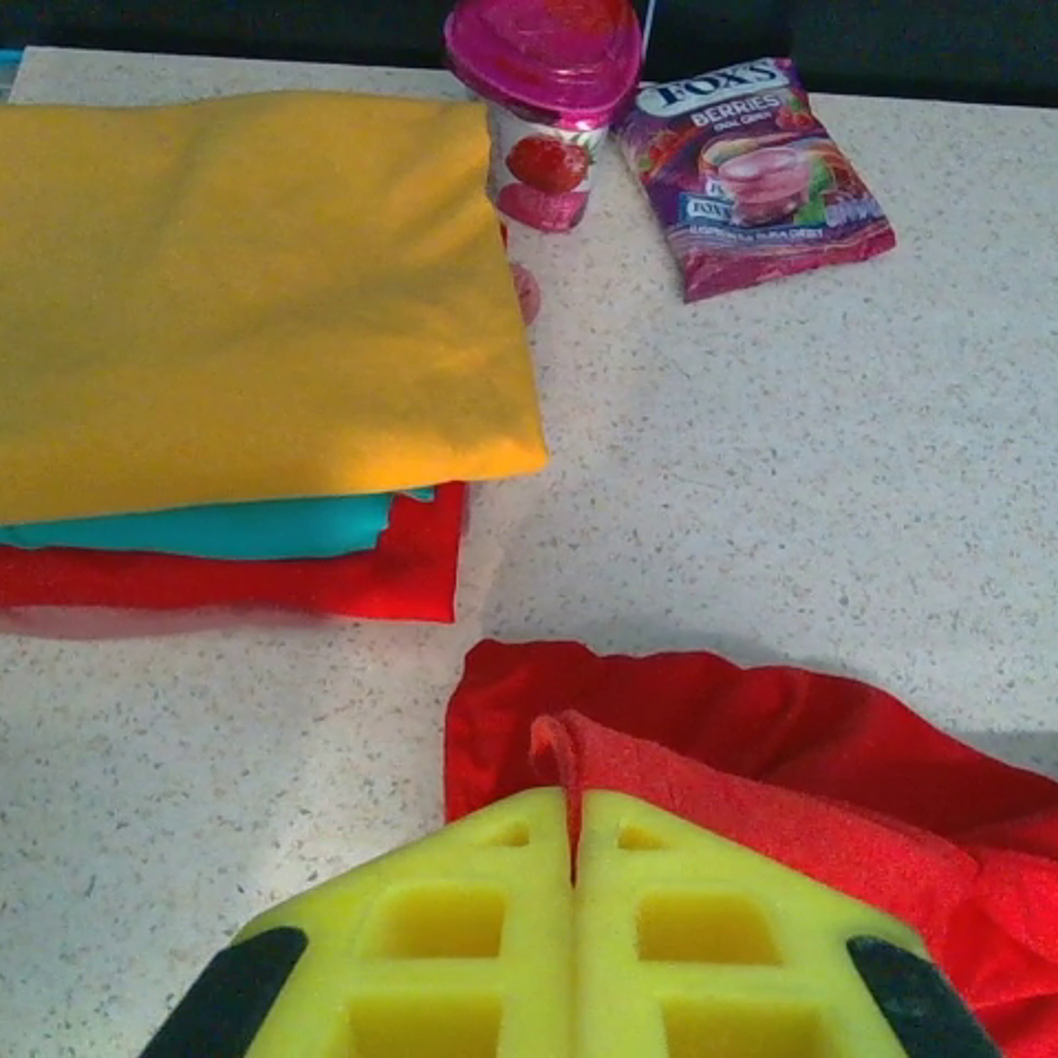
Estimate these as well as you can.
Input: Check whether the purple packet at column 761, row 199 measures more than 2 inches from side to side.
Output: yes
